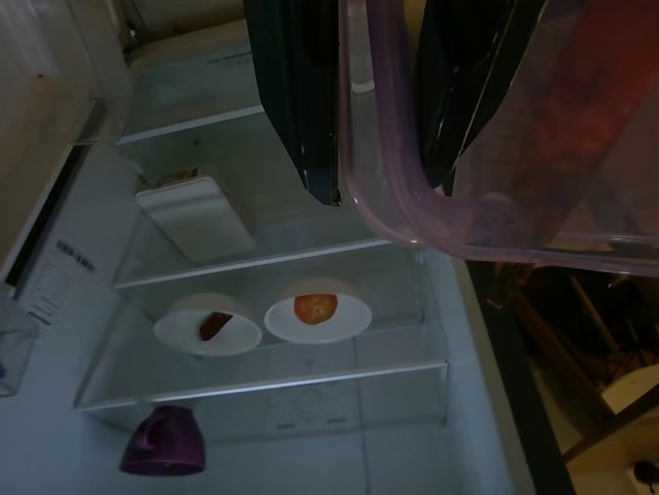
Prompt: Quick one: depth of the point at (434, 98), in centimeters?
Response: The point at (434, 98) sits about 7.3 centimeters away.

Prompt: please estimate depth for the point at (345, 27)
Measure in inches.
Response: Estimated at 2.6 inches.

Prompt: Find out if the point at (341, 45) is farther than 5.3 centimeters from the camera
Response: yes

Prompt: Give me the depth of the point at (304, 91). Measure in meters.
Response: Looks like 0.070 meters.

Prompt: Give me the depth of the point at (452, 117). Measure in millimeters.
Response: The point at (452, 117) sits about 74 millimeters away.

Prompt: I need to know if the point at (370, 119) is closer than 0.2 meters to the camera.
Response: yes

